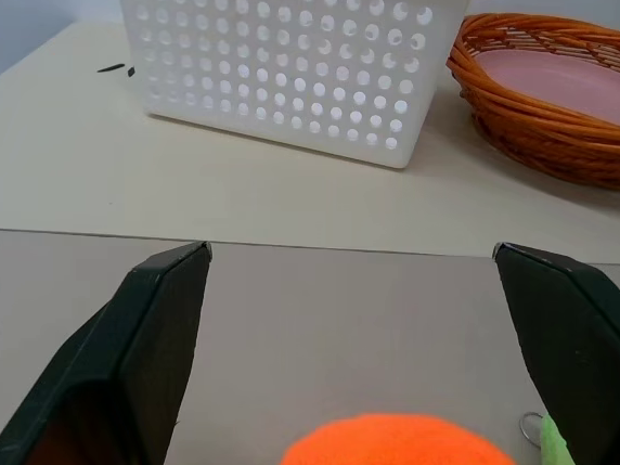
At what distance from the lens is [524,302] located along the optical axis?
0.089m

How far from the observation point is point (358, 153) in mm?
330

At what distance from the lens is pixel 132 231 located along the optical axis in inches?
10.09

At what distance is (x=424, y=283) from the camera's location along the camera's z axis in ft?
0.797

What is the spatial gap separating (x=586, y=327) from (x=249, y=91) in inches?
11.61

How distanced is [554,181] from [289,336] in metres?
0.267

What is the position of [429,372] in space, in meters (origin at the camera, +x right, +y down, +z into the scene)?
(0.056, 0.065, 0.196)

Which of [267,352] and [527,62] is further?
[527,62]

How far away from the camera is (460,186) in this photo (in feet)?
1.077

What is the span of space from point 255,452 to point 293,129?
23.5 cm

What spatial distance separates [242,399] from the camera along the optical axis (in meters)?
0.180

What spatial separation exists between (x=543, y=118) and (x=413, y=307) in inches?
7.02

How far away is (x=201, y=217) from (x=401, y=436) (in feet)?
0.608

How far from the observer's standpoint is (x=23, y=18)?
19.99 inches

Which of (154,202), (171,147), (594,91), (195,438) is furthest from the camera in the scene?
(594,91)

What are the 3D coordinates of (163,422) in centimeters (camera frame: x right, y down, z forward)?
(-2.5, 3.2, 7.1)

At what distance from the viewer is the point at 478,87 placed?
0.333m

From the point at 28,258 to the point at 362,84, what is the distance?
0.760ft

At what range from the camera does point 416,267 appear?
253 millimetres

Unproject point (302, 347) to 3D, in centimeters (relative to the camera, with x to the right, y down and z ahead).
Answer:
(-0.3, 5.5, 20.3)

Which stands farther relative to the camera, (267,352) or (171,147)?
(171,147)

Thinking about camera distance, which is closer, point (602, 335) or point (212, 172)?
point (602, 335)

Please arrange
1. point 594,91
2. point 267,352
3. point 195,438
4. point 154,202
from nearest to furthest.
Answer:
1. point 195,438
2. point 267,352
3. point 154,202
4. point 594,91
